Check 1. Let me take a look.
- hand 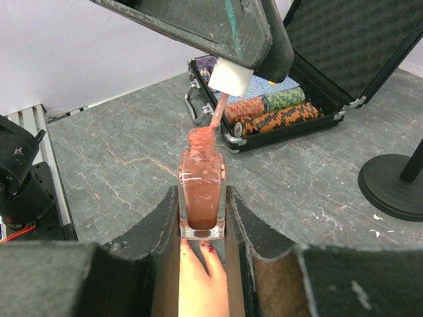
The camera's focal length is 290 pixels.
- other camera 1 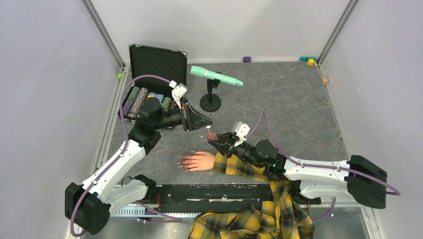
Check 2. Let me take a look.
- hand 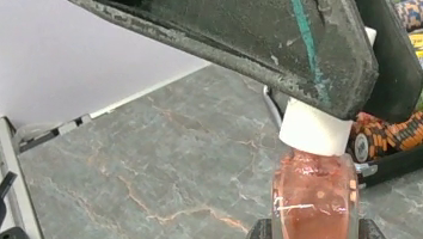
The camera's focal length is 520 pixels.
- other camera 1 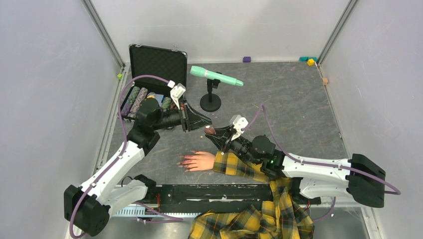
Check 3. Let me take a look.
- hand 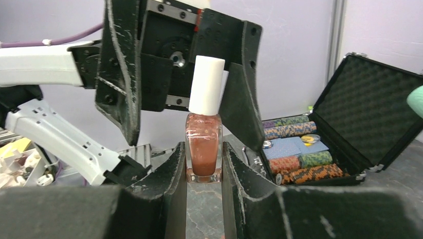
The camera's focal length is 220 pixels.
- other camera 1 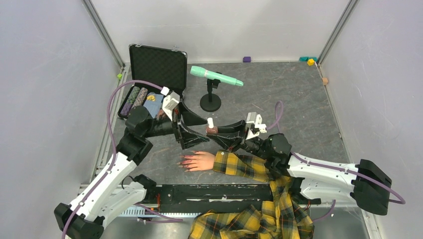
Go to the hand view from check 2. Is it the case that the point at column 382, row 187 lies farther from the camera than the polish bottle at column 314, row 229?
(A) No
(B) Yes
(B)
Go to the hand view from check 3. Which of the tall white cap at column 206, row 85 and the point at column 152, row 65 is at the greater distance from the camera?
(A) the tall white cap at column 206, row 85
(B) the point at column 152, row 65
(B)
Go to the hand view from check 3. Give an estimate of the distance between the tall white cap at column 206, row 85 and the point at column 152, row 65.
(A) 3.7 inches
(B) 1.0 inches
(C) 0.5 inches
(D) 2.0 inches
(A)
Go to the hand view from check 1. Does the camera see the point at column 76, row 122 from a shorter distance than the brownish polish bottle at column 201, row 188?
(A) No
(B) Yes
(A)
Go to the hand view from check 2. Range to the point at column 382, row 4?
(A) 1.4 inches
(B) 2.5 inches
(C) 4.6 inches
(C)
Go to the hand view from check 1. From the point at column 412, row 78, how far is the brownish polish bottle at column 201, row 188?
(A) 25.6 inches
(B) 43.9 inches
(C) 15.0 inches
(A)
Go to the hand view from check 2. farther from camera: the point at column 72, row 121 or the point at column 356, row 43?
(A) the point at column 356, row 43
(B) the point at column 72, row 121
(B)
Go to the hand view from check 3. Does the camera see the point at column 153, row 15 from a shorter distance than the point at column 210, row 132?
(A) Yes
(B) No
(B)
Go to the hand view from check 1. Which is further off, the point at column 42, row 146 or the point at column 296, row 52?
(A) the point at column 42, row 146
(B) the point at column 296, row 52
(B)
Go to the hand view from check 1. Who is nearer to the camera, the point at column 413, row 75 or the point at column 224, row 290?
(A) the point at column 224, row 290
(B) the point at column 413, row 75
(A)
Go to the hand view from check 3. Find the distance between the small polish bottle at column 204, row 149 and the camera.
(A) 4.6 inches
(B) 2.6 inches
(A)
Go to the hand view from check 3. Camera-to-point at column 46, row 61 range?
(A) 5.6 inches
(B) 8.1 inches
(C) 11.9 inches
(C)
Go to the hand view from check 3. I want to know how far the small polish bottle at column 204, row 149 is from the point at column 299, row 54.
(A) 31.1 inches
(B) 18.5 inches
(A)
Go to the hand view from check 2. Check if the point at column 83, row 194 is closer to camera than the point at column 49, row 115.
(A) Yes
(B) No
(A)
